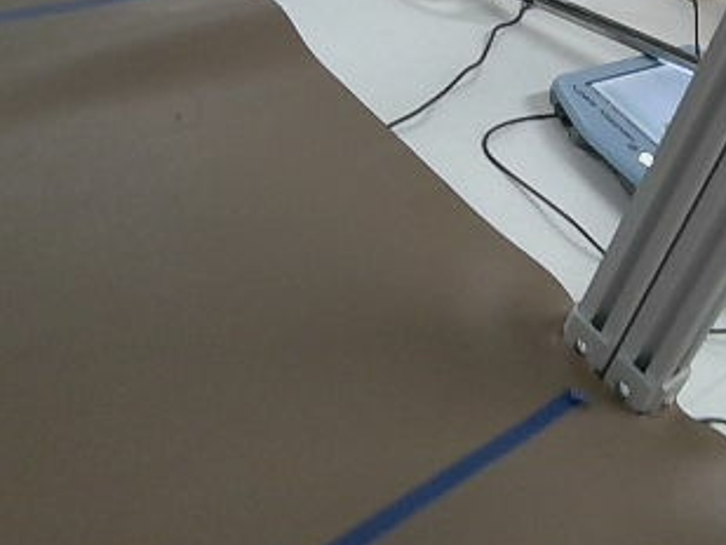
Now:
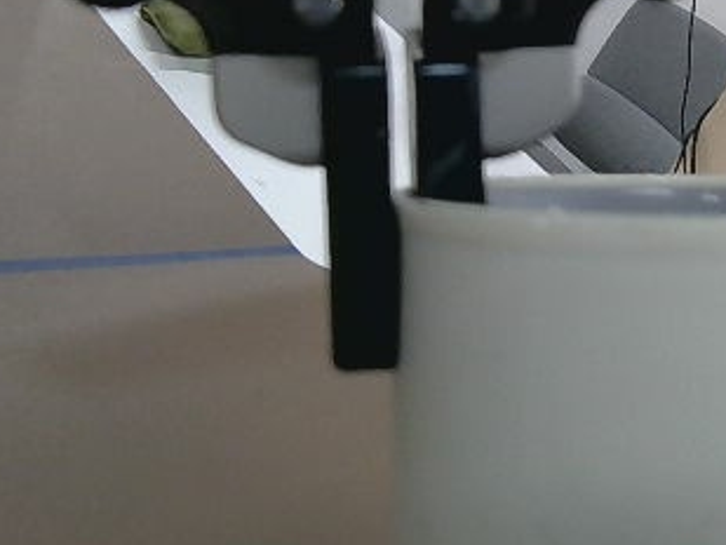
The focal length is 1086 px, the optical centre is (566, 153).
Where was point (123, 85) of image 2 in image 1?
out of view
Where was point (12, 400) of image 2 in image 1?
out of view
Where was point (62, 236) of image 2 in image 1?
out of view
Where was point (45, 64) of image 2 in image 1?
out of view
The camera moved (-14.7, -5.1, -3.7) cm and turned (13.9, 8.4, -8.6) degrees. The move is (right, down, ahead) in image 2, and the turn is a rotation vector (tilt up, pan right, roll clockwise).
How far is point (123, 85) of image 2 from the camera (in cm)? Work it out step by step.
In image 1: out of view, so can't triangulate
Depth by eye ≈ 84.9 cm
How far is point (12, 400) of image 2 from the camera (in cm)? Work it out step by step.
In image 1: out of view, so can't triangulate
Depth by eye ≈ 52.8 cm
